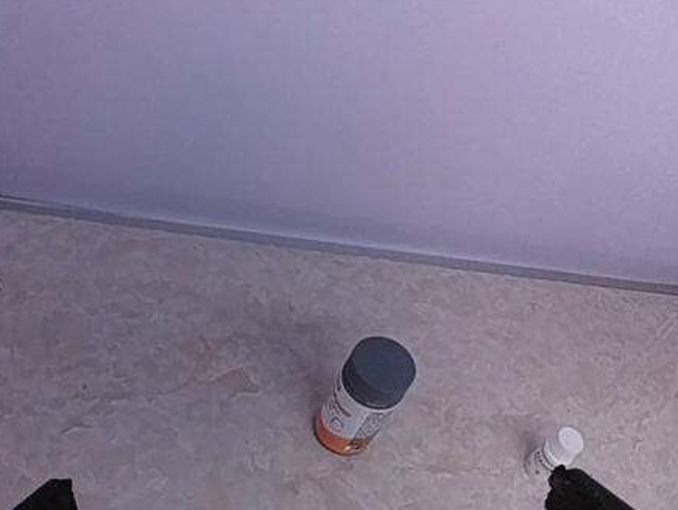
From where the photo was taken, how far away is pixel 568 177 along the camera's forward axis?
0.669m

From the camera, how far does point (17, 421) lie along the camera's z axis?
0.383 metres

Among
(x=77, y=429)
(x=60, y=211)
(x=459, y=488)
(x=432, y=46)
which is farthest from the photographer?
(x=60, y=211)

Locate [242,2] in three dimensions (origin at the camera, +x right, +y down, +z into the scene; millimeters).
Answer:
(-88, -235, 471)

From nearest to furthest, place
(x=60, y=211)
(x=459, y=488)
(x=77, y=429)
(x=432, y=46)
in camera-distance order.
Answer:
1. (x=77, y=429)
2. (x=459, y=488)
3. (x=432, y=46)
4. (x=60, y=211)

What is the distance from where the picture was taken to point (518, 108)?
590 millimetres

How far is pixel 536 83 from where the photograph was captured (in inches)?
22.41

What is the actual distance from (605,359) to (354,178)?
0.398m

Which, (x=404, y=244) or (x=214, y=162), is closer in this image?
(x=214, y=162)

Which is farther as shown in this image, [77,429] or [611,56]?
[611,56]

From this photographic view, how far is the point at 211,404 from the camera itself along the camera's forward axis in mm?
457

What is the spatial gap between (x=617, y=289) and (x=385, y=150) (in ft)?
1.468

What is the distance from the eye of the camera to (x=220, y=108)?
0.545m

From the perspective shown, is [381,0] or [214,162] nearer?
[381,0]

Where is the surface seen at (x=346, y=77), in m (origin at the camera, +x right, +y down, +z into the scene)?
(0.009, -0.180, 0.539)

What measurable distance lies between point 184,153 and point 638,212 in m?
0.632

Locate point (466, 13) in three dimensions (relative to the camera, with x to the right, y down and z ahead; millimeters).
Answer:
(130, -239, 505)

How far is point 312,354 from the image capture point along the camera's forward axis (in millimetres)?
532

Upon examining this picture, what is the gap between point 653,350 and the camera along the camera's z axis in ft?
2.281

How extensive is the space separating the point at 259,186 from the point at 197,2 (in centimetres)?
22.4

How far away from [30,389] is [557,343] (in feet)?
1.913

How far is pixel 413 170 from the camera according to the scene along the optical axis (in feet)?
2.076

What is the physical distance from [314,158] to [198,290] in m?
0.192
